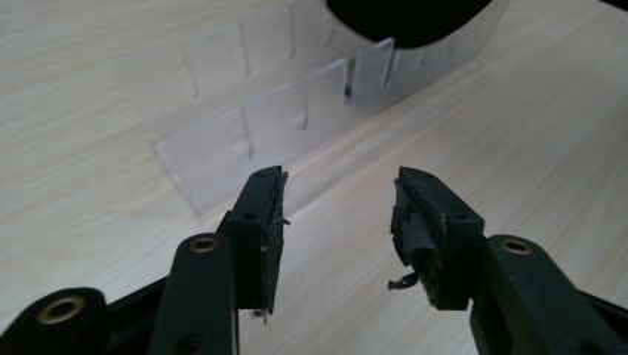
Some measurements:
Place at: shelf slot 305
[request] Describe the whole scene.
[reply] A black two-fingered gripper reaches in from the bottom of the view, its jaws open over a pale wood-grain surface. Beyond it is a clear plastic piece with slots, and a dark rounded object shows at the top. The picture is slightly blurry.
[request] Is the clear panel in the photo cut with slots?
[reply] Yes, the clear panel has a row of slots cut into it.
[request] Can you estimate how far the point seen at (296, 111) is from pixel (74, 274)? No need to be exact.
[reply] 15 cm
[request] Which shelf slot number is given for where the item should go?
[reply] The item should go in shelf slot 305.
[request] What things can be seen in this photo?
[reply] In view are two black gripper fingers, a clear slotted plastic piece, a dark rounded object and a pale wood-grain surface.
